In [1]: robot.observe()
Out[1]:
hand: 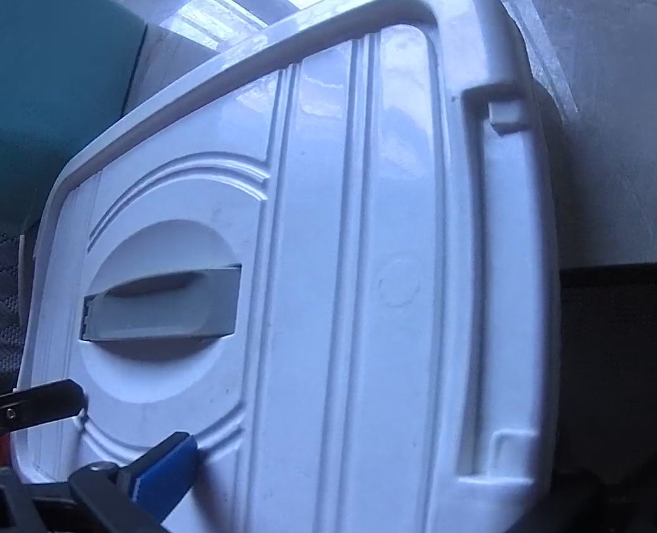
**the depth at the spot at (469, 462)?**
~8.3cm

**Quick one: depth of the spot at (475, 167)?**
~10.1cm

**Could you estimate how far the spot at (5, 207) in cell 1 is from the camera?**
~43.5cm

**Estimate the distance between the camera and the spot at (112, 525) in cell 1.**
~6.3cm

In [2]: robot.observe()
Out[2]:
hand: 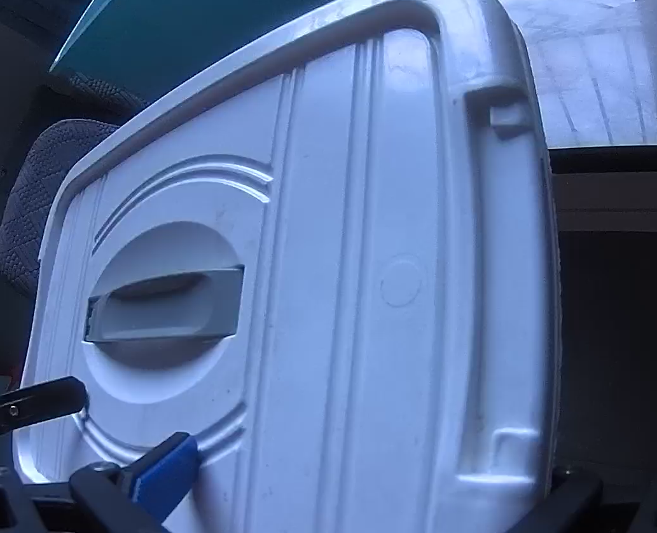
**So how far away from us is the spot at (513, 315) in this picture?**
~9.4cm

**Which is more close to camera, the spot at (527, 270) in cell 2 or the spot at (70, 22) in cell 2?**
the spot at (527, 270) in cell 2

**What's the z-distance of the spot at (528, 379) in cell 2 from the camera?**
~8.8cm

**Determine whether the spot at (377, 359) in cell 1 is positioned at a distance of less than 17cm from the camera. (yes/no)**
yes

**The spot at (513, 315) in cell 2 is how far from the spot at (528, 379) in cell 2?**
~1.4cm

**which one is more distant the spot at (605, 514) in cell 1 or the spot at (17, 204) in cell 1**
the spot at (17, 204) in cell 1

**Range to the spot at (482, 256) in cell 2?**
~10.2cm

